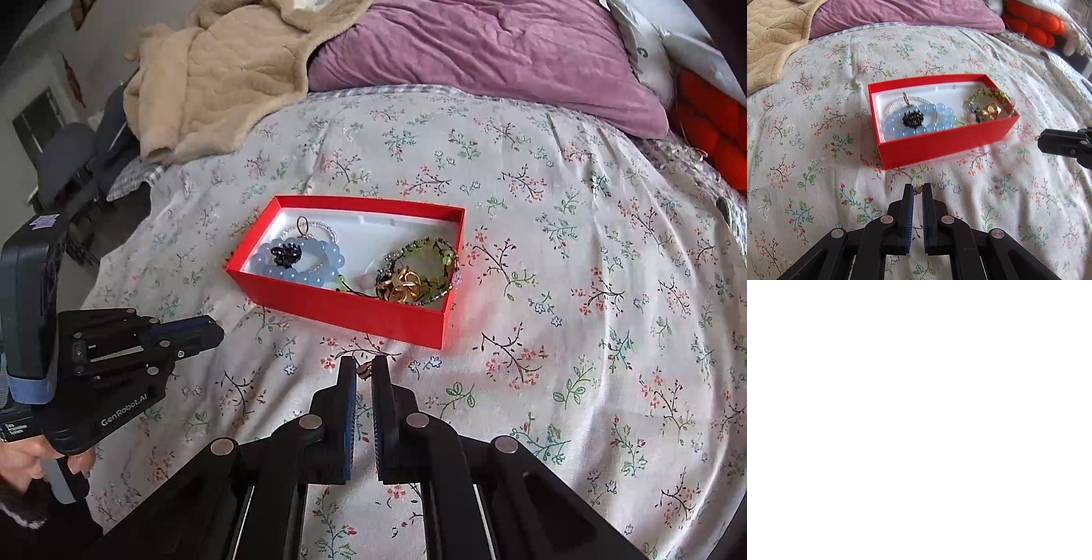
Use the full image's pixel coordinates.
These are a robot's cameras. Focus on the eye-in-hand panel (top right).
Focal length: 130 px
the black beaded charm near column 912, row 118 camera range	6.6 inches
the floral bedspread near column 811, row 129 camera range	7.7 inches
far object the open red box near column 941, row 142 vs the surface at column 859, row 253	the open red box near column 941, row 142
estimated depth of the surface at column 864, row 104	9.1 inches
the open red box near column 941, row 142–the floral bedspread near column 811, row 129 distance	7.4 inches
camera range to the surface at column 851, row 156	7.2 inches
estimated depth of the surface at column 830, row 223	5.2 inches
